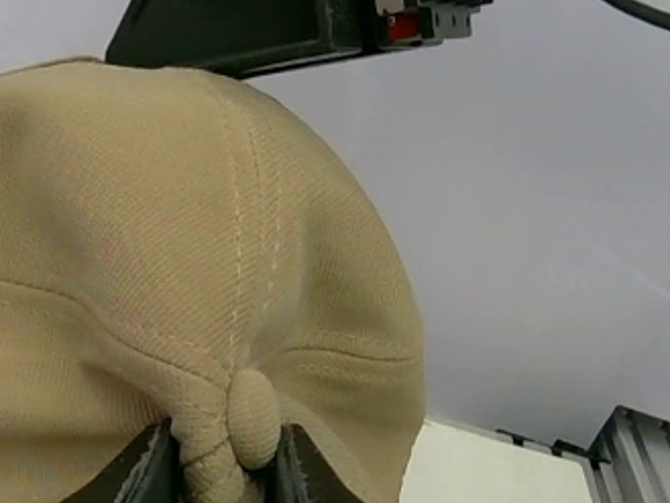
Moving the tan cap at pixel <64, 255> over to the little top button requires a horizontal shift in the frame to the right.
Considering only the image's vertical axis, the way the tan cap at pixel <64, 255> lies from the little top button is up.
